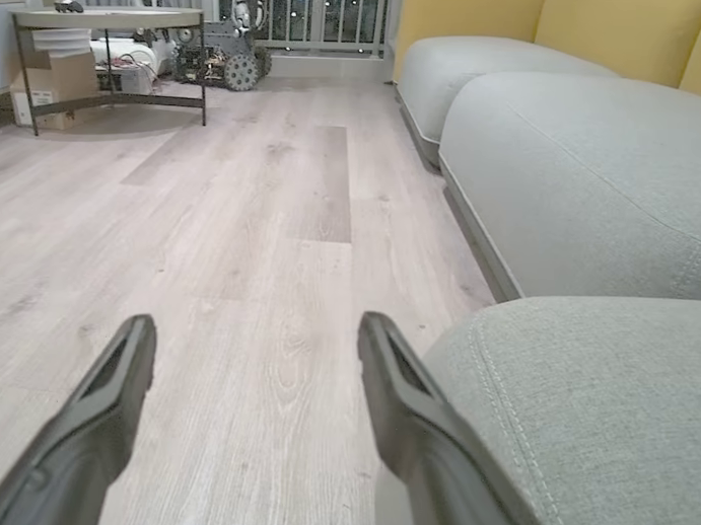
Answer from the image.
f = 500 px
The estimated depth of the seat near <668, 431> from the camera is 31.2 cm.
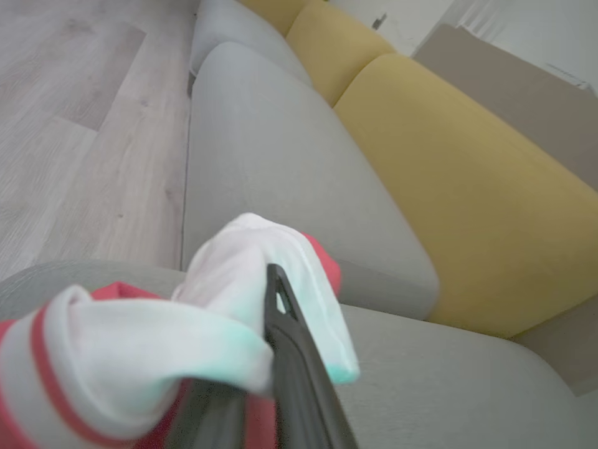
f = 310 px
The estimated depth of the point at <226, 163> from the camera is 64.8 cm.
